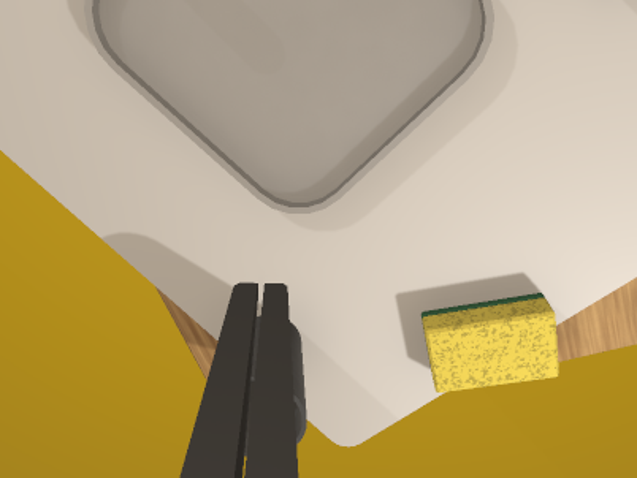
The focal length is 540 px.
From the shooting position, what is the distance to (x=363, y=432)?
1.491 ft

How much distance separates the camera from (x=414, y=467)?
1.494 m

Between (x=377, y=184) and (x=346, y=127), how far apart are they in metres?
0.044

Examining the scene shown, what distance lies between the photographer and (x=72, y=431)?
1.506 meters

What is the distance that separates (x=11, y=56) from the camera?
0.337m

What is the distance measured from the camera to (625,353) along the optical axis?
1302 mm

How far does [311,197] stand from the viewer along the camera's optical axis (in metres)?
0.365

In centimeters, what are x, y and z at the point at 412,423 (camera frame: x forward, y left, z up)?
(142.7, -24.6, -48.5)

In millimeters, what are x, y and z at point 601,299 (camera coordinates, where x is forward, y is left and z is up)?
(391, -200, -43)

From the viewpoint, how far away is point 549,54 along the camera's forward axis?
0.323 metres

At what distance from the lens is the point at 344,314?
406 mm

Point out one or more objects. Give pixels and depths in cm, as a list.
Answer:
- tray (292,49): 32.6 cm
- sponge (492,342): 37.8 cm
